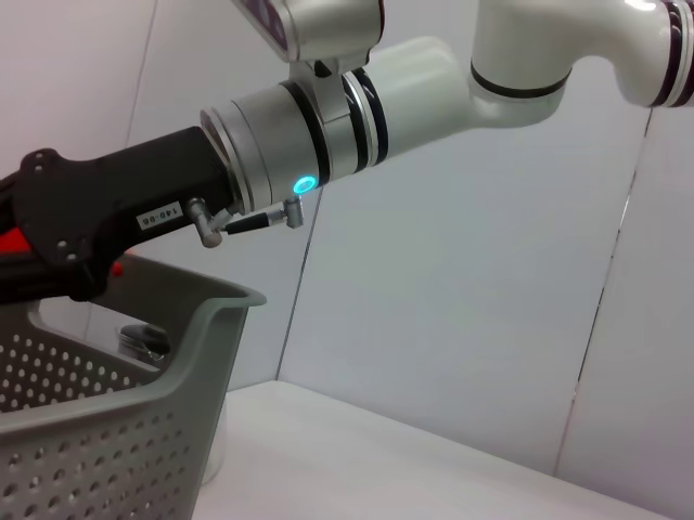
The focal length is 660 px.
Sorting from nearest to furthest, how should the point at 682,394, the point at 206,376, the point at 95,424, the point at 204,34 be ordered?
1. the point at 95,424
2. the point at 206,376
3. the point at 204,34
4. the point at 682,394

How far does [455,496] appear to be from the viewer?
2.166ft

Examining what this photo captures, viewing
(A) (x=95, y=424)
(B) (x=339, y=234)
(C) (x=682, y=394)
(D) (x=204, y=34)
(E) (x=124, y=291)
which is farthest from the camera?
(B) (x=339, y=234)

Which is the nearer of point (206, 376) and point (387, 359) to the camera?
point (206, 376)

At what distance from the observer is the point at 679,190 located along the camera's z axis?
782mm

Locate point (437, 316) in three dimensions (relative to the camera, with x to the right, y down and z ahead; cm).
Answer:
(12.9, 6.9, 87.0)

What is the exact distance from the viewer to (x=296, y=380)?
933 mm

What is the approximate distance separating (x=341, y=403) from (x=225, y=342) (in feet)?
1.977

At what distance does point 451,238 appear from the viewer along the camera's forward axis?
2.843 ft

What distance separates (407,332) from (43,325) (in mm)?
539

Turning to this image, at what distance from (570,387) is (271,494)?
0.426 m

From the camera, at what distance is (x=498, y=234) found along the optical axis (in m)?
0.847

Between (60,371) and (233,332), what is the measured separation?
0.158 metres

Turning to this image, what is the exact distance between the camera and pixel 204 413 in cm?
31.8

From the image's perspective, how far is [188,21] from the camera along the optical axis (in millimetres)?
602

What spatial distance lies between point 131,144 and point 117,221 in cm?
28.6

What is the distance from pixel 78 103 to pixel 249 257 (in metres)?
0.321

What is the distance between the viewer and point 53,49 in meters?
0.483

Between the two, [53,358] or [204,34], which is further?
[204,34]

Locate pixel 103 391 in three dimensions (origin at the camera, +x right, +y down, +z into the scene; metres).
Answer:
(-0.143, 0.077, 0.404)

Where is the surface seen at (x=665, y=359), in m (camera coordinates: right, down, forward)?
(0.382, 0.111, 0.782)

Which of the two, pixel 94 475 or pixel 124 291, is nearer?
pixel 94 475

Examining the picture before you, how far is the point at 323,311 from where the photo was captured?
0.922 metres
